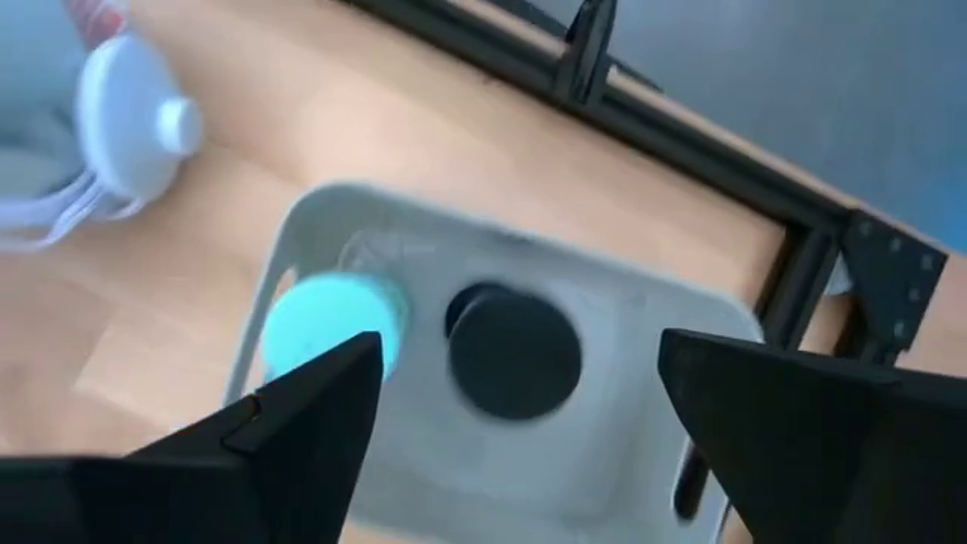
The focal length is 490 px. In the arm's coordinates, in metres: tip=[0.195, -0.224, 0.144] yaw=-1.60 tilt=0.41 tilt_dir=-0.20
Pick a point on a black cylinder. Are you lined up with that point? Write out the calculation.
Black cylinder: pixel (514, 351)
Where the gripper would land: (500, 332)
Offset right in the picture ≈ 0.004 m
Offset up in the picture ≈ -0.006 m
Picture right, in the arm's axes = (cos(yaw), sin(yaw)) = (cos(-1.60), sin(-1.60)) = (-0.029, -1.000)
Picture up, in the arm's axes = (-sin(yaw), cos(yaw)) = (1.000, -0.029)
Move = offset right × picture right + offset up × picture up = 0.004 × (-0.029, -1.000) + (-0.006) × (1.000, -0.029) = (-0.006, -0.004) m
Target = tip + move = (0.195, -0.224) + (-0.006, -0.004) = (0.189, -0.228) m
Length of the move = √((-0.006)² + (-0.004)²) = 0.007 m
Lined up (within 0.02 m)? 0.007 < 0.02, so yes
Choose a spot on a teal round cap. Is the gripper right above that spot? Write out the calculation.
Teal round cap: pixel (330, 328)
Where the gripper would land: (500, 332)
Offset right in the picture ≈ -0.056 m
Offset up in the picture ≈ 0.002 m
Picture right, in the arm's axes = (cos(yaw), sin(yaw)) = (cos(-1.60), sin(-1.60)) = (-0.029, -1.000)
Picture up, in the arm's axes = (-sin(yaw), cos(yaw)) = (1.000, -0.029)
Move = offset right × picture right + offset up × picture up = -0.056 × (-0.029, -1.000) + 0.002 × (1.000, -0.029) = (0.004, 0.056) m
Target = tip + move = (0.195, -0.224) + (0.004, 0.056) = (0.199, -0.168) m
Length of the move = √(0.004² + 0.056²) = 0.056 m
Lined up (within 0.02 m)? 0.056 ≥ 0.02, so no
